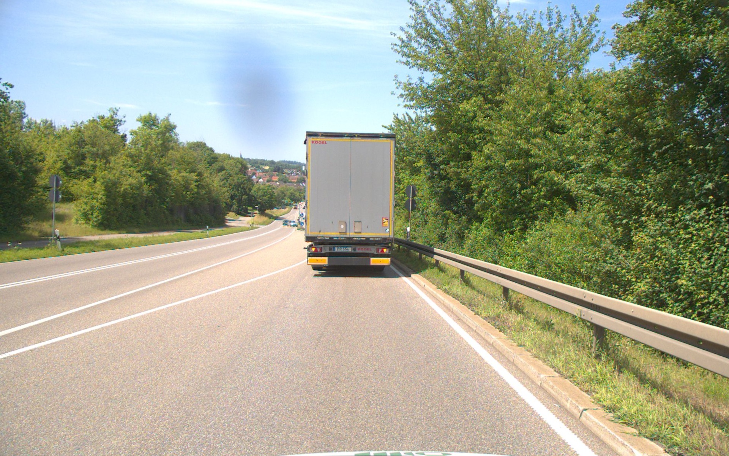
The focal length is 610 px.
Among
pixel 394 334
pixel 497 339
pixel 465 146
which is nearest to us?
pixel 497 339

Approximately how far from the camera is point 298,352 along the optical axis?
7.33m

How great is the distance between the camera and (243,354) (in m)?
7.17

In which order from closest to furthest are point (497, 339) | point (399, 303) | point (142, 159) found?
1. point (497, 339)
2. point (399, 303)
3. point (142, 159)

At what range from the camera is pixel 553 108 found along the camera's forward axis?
1892cm

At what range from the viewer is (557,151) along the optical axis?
1654cm

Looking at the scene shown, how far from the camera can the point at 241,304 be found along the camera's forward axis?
37.7 feet

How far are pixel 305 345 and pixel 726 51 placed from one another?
6054mm

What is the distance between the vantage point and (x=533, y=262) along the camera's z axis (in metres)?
16.5

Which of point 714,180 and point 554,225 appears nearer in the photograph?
point 714,180

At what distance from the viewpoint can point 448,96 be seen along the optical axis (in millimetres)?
24041

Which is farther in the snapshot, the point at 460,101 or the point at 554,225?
the point at 460,101

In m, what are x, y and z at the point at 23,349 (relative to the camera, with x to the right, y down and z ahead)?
(-4.12, 1.42, 7.28)

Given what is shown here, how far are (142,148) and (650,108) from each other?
220 ft

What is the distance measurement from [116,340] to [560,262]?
10.2 m

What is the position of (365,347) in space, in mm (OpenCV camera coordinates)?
(-56, 1459, 7633)

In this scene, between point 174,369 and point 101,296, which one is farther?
point 101,296

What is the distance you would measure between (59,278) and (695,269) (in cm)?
1477

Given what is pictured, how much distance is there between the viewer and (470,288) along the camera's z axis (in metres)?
13.7

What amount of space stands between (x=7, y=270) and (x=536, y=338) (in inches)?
655

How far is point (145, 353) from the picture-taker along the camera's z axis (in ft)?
23.8

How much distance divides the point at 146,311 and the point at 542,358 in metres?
6.81

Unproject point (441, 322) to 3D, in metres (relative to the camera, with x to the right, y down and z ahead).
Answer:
(1.13, 1.49, 9.83)
